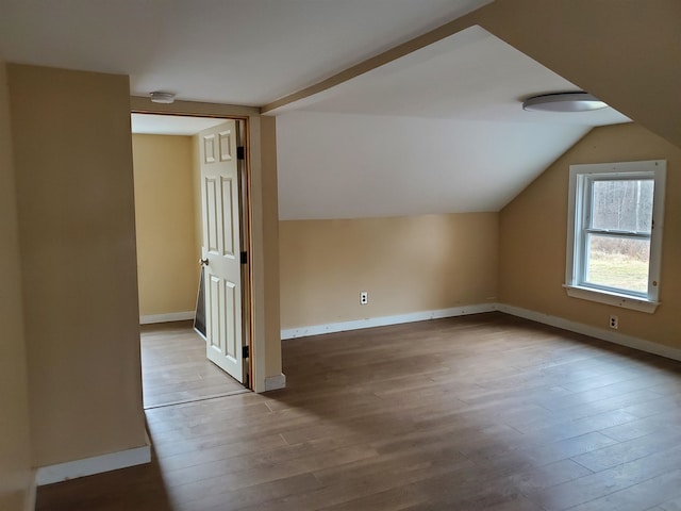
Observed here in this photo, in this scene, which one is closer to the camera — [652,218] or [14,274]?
[14,274]

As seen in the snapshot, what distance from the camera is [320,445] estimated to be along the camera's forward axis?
10.3 ft

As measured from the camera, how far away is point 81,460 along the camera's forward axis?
2852mm

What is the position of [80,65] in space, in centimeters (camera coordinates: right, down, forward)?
(-126, -92, 259)

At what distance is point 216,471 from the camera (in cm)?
289

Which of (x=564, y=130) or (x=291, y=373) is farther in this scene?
(x=564, y=130)

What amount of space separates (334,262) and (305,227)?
49 centimetres

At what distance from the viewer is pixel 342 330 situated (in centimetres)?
567

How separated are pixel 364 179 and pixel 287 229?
95 cm

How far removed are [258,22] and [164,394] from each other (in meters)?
2.94

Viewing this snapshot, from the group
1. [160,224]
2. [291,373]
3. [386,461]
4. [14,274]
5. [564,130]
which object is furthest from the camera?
[160,224]

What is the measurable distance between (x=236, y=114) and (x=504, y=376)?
114 inches

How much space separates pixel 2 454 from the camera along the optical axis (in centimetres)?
193

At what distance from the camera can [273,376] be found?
4.04 meters

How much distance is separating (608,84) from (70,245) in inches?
98.3

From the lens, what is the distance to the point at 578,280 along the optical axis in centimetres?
559

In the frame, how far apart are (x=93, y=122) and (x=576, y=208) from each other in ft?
15.2

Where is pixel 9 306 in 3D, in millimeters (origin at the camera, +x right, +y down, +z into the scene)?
(-1375, 210, 2223)

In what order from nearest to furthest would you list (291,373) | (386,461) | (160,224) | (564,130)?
(386,461) → (291,373) → (564,130) → (160,224)

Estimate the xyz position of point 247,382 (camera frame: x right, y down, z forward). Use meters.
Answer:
(-0.71, 0.97, 4.09)

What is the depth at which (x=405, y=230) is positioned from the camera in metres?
5.96

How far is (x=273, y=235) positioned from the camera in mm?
3949

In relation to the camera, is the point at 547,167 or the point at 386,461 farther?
the point at 547,167
